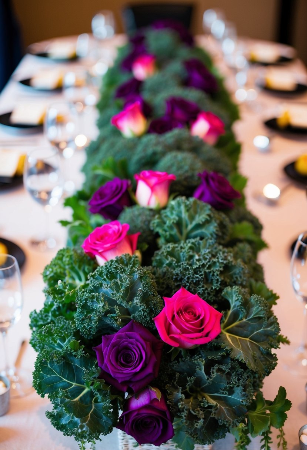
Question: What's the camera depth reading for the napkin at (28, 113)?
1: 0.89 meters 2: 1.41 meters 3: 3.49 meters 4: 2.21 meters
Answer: 4

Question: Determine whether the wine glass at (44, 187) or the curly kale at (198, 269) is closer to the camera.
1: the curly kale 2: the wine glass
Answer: 1

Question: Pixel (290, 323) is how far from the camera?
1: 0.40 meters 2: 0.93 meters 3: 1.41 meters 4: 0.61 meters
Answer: 3

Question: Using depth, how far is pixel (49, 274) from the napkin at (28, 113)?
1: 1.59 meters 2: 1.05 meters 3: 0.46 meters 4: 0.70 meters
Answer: 2

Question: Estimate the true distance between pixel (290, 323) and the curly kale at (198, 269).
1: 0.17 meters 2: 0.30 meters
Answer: 2

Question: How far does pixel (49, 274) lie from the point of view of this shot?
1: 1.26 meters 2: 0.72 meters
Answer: 1

